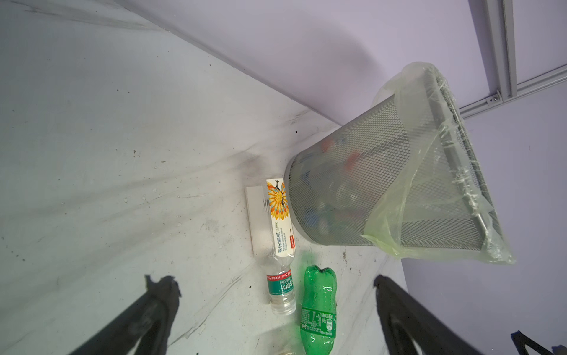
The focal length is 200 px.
> Is the spot at (275, 189) nearer to the point the photo was taken from than the spot at (68, 249)? (yes/no)
No
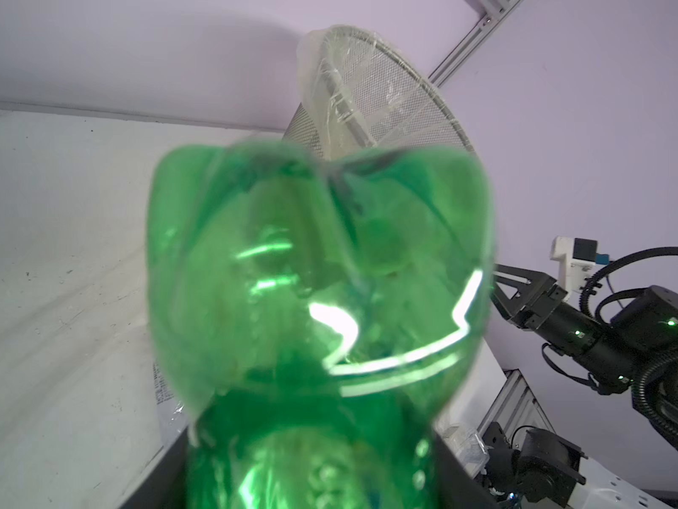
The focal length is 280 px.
> Is the spot at (58, 194) nearer to the point the photo was taken from than the spot at (559, 201)? (yes/no)
Yes
